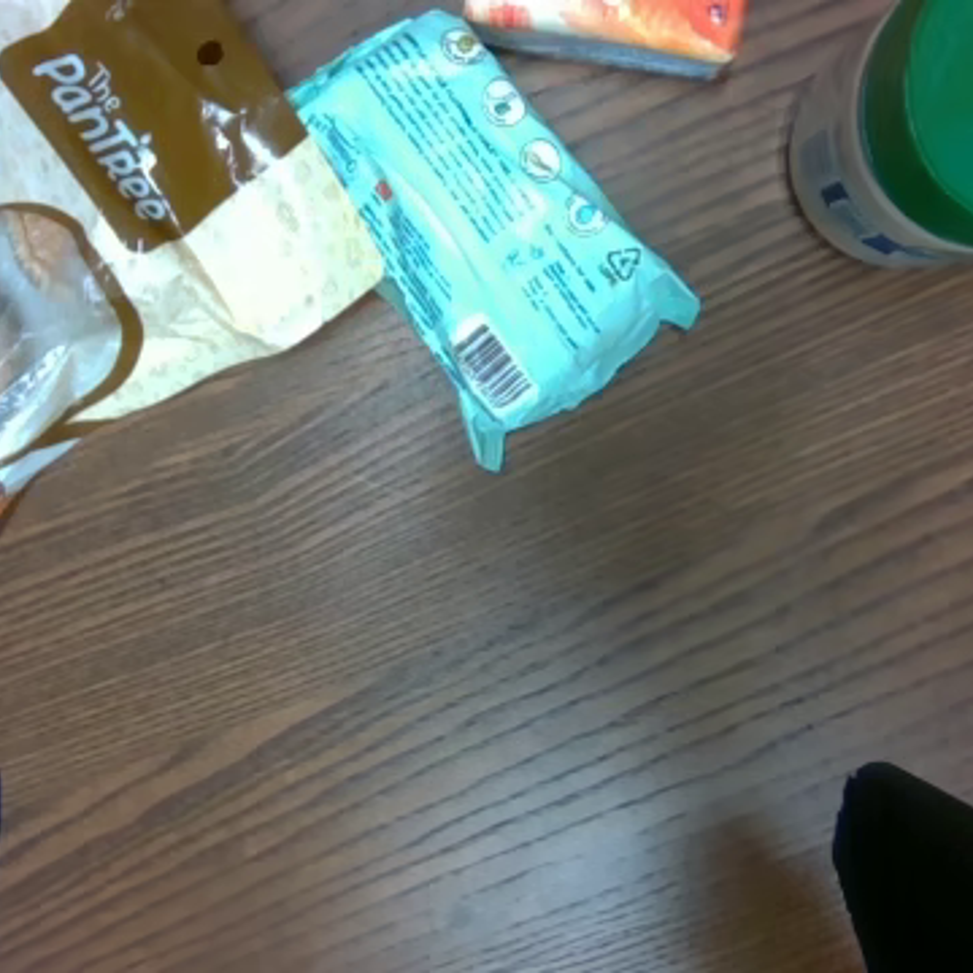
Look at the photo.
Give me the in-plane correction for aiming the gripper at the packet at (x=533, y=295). right by 3.1 cm, then up by 1.5 cm
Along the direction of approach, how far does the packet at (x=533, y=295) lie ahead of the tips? 17.9 cm
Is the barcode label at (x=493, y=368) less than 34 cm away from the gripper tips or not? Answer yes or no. yes
